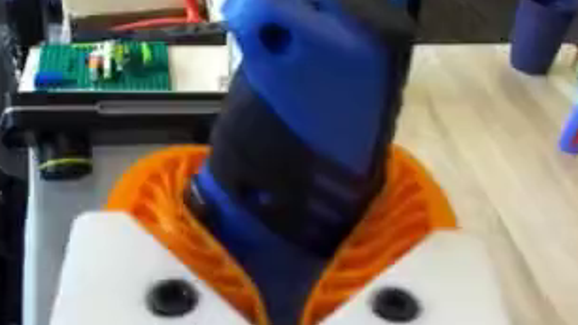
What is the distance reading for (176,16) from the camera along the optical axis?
3.907ft

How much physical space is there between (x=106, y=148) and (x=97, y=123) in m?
0.012

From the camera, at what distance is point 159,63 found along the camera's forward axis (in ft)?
2.809

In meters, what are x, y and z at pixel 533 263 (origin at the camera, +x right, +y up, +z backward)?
(0.224, -0.092, -0.651)

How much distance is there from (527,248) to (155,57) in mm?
489

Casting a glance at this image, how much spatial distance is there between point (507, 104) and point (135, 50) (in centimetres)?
47.2

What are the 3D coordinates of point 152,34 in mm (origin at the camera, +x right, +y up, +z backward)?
(-209, 194, -1033)

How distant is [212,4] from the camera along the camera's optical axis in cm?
119.7

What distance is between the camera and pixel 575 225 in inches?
27.62

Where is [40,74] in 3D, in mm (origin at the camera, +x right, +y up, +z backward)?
(-303, 107, -826)

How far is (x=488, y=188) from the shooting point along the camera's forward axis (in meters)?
0.732

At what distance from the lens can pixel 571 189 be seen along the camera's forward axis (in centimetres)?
74.5

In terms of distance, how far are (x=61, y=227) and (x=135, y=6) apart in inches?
37.49

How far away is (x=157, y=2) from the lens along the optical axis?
3.864ft

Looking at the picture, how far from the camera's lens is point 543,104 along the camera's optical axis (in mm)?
875

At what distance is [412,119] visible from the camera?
0.816 m
